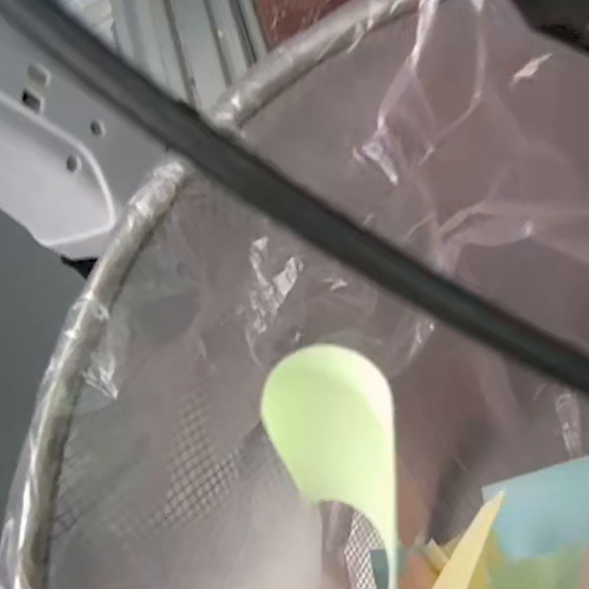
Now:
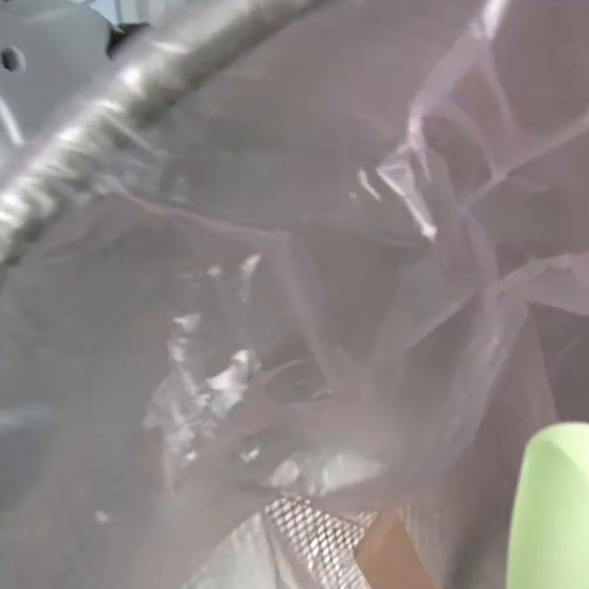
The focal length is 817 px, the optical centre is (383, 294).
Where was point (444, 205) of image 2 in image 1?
[401, 166]
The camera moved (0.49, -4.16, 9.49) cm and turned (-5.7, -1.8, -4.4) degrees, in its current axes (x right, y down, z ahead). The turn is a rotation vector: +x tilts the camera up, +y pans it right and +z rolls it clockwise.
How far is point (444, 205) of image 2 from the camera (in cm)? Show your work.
Match in image 1: (401, 166)
Lens distortion: small, but non-square pixels can throw off triangulation
Depth by eye ≈ 12.9 cm
